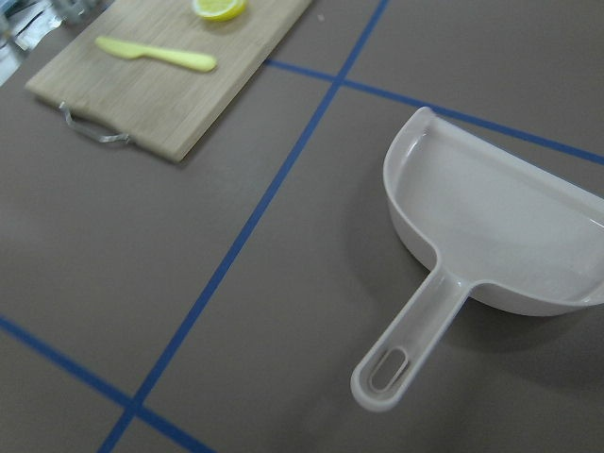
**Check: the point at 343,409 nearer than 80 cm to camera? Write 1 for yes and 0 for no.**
1

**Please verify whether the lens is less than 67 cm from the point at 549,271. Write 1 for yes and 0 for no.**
1

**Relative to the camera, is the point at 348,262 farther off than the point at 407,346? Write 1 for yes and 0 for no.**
1

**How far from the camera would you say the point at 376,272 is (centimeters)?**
~39.6 cm

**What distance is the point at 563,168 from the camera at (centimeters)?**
~42.3 cm

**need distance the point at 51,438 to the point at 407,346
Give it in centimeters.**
~29.9 cm

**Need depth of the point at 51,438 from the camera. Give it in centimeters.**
~35.9 cm

